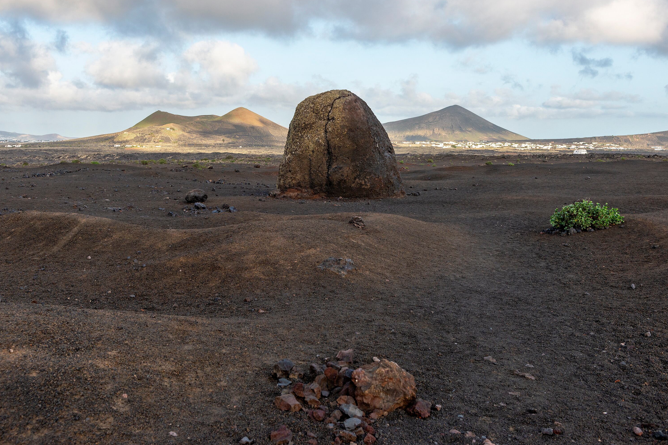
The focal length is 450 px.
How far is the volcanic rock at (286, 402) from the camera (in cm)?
343.9
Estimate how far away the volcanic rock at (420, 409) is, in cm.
351.6
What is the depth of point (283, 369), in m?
3.92
